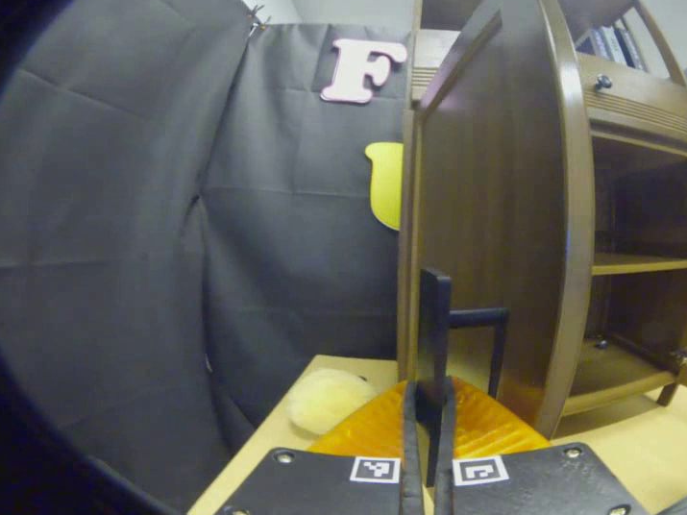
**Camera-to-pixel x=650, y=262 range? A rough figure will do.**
Approx. 12 inches

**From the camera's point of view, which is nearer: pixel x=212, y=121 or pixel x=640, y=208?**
Pixel x=640, y=208

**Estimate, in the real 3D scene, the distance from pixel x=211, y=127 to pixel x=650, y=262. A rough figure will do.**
Approx. 48 inches

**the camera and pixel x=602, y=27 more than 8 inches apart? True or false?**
True

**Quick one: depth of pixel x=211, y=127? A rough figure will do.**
Approx. 35 inches

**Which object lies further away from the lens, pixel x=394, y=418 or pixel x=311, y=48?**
Pixel x=311, y=48

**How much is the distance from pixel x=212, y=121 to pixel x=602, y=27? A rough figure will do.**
Approx. 49 inches

